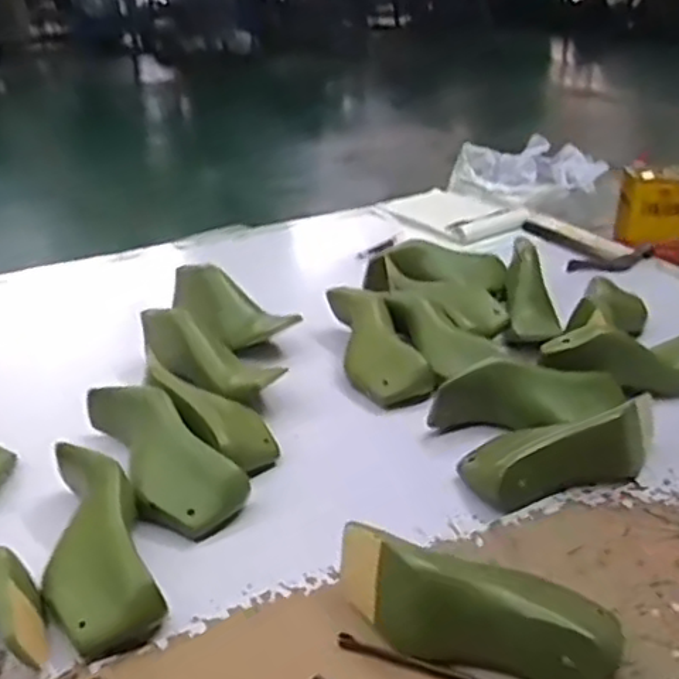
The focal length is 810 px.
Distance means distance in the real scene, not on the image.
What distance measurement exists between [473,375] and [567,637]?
327 millimetres

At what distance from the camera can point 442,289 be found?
109.0 cm

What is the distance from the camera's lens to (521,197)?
5.819ft

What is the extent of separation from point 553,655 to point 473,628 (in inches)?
2.35

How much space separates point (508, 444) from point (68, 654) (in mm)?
456

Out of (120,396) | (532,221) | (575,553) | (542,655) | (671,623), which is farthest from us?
(532,221)

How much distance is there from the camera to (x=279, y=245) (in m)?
1.578

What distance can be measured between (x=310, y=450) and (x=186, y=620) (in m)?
0.260

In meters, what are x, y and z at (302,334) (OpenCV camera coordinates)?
(-0.051, -0.007, 1.103)

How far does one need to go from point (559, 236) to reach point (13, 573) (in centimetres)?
110.2

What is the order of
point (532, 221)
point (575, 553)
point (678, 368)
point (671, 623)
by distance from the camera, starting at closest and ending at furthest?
point (671, 623), point (575, 553), point (678, 368), point (532, 221)

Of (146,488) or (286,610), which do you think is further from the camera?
(146,488)

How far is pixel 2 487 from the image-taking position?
2.701 feet

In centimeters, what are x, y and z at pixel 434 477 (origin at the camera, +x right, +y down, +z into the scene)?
(9.8, 14.2, 83.4)

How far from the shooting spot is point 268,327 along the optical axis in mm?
1099

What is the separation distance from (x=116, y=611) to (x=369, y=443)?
1.128 ft

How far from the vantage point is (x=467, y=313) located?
1.066m

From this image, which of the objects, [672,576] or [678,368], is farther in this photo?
[678,368]

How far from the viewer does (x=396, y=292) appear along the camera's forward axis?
3.630 ft

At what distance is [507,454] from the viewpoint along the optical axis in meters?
0.811

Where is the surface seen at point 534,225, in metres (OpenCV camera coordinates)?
(0.354, -0.207, 1.472)

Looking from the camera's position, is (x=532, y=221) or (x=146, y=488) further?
(x=532, y=221)

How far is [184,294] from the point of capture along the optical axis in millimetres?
1128
